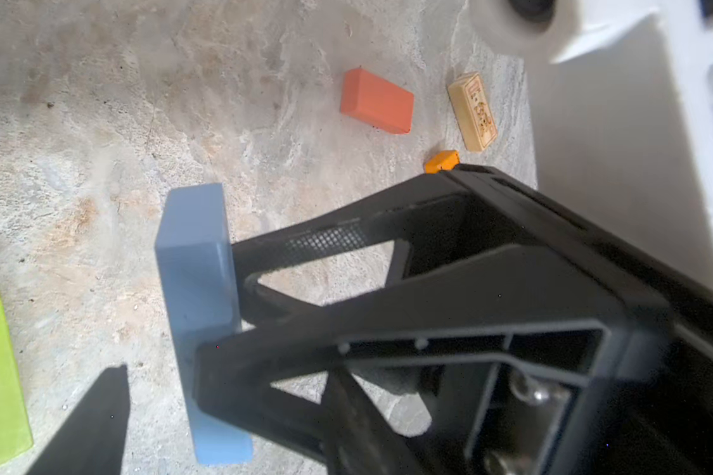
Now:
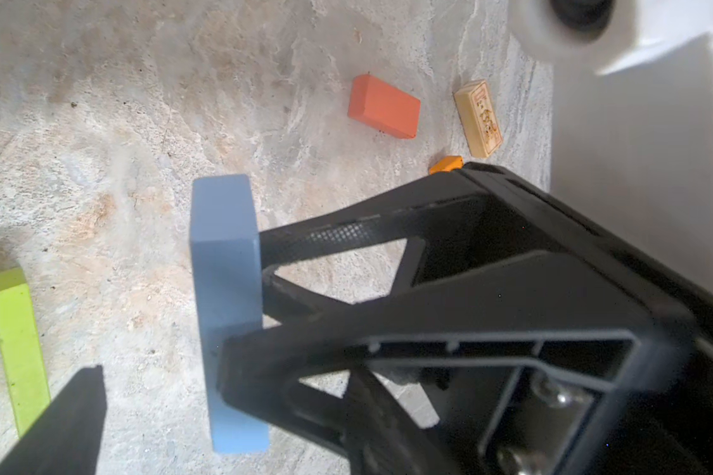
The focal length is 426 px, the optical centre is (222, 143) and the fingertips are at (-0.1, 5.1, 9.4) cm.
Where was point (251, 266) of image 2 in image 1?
[218, 271]
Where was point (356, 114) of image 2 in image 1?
[348, 110]
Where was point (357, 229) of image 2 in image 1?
[336, 233]
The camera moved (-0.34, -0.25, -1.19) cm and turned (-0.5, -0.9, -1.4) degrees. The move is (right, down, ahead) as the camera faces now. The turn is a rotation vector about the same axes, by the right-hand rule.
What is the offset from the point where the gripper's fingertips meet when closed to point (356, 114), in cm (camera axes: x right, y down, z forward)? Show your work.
In image 1: (348, 110)
Lens distortion: small
Corrected for the turn = (348, 110) rotated by (0.5, 0.9, 1.4) degrees = (356, 109)
Disparity in y = 109 − 114 = -5 px, too small to triangulate
Depth by eye ≈ 31.2 cm
Right of the camera = (x − centre x) × depth / focal length = (356 − 222) × 31.2 / 426 = 9.8 cm
Down from the camera = (y − centre y) × depth / focal length = (114 − 143) × 31.2 / 426 = -2.1 cm
From the fingertips = (right, down, depth) − fingertips = (9.8, -2.1, 31.2) − (-0.1, 5.1, 9.4) = (9.9, -7.2, 21.8) cm
Between the fingers? no
